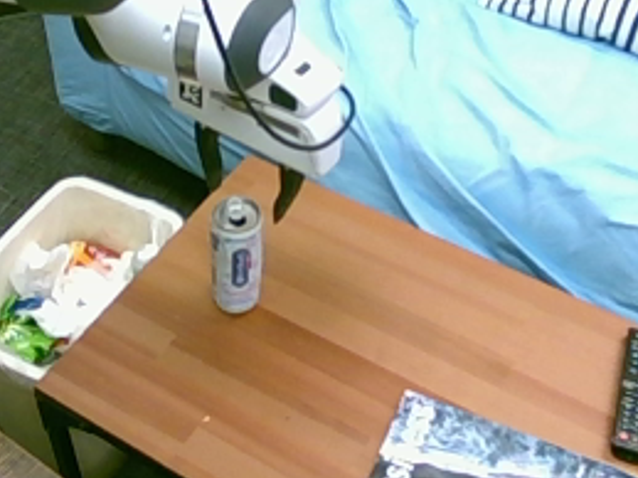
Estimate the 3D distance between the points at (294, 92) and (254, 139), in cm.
9.9
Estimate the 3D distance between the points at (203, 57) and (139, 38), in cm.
5.9
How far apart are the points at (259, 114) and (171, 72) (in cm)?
16.2
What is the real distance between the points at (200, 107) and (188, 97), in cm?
1.7
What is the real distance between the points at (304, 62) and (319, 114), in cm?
5.1
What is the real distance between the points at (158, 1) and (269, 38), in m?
0.096
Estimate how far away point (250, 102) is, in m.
0.945
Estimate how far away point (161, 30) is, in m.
0.800
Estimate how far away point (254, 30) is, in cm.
78.6
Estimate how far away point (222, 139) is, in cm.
105.3
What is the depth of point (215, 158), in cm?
105.9
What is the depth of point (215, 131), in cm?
103.4
